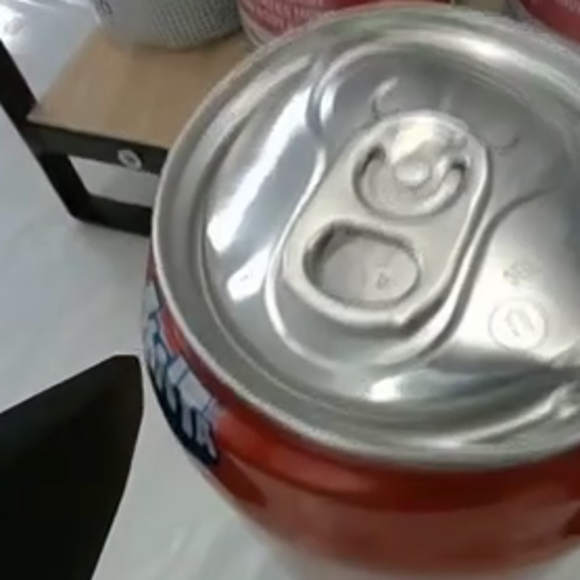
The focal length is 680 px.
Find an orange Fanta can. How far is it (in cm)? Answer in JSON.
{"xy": [426, 309], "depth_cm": 6.4}
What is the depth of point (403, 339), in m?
0.064
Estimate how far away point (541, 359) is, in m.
0.062
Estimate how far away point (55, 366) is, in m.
0.200
